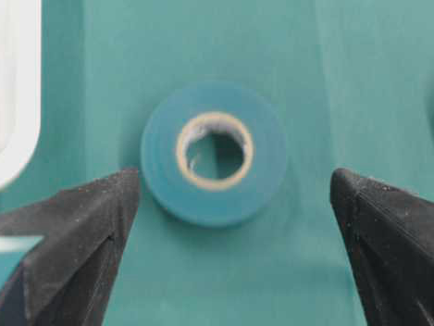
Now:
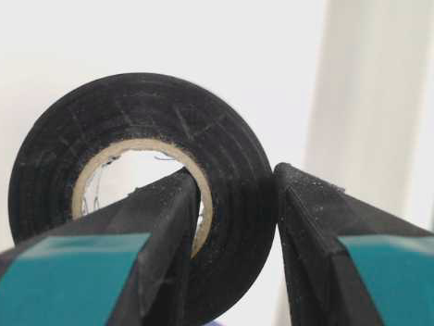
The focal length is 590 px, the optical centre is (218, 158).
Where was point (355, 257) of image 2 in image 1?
on the gripper
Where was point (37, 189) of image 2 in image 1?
out of view
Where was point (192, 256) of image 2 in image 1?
moved
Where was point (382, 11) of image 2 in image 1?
out of view
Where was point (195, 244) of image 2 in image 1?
moved
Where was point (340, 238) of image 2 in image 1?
on the gripper
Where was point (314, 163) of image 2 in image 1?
out of view
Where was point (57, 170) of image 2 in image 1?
out of view
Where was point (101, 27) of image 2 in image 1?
out of view
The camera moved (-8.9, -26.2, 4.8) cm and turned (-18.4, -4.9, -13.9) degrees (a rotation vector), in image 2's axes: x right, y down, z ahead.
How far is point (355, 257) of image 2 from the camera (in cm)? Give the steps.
Same point in image 1: it moves with the camera, so can't triangulate
Depth ≈ 9.1 cm
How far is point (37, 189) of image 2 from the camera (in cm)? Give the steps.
Same point in image 1: out of view, so can't triangulate
Depth ≈ 14.2 cm
